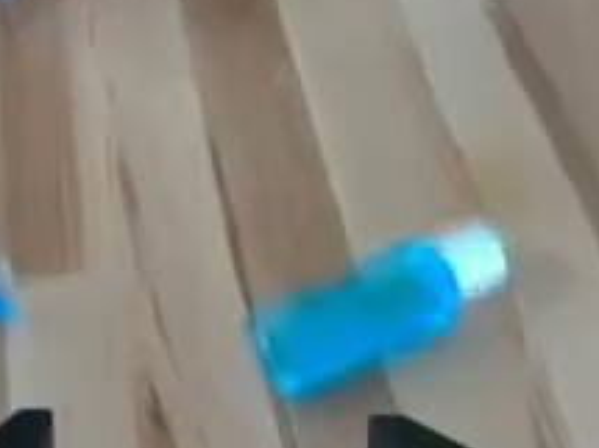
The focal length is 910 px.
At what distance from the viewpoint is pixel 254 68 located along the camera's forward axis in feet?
1.35

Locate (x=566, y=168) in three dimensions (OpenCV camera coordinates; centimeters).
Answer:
(10.0, -2.0, 37.7)

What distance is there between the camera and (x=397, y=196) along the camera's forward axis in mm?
367

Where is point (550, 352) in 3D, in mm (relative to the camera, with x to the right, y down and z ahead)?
(83, 45, 326)

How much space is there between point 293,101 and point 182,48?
0.201ft

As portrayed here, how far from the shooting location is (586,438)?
0.31 meters

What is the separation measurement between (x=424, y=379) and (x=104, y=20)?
232 millimetres

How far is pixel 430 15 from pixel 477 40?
0.03m

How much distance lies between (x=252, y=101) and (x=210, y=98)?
1.8 cm

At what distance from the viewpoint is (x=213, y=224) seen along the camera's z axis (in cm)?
35.7

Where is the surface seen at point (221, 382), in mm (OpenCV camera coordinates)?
(-28, 56, 314)

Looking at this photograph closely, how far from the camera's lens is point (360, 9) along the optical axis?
0.43 metres

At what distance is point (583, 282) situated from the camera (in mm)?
343

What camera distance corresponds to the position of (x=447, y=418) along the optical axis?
30.9 cm

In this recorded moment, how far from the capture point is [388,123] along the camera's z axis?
15.37 inches

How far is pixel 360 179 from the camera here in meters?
0.37

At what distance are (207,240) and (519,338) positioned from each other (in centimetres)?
11.8

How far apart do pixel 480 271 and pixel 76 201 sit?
158 mm
